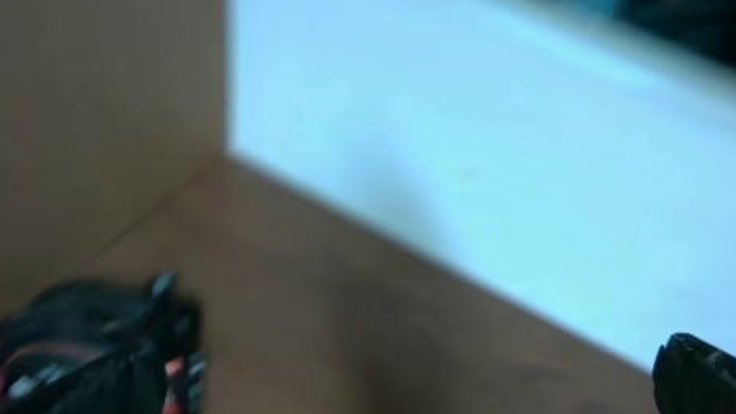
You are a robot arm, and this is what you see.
Tell me if point (172, 325) is beyond 900 mm from the camera.
no
Quick one: depth of point (300, 378)?
about 598 mm
camera-to-point (34, 238) minus camera-to-point (156, 398)?
about 463 mm
Say the depth of point (690, 288).
about 569 mm
depth of point (384, 410)
about 588 mm
How far into the scene is point (359, 413), counting from the camera?
about 581 mm
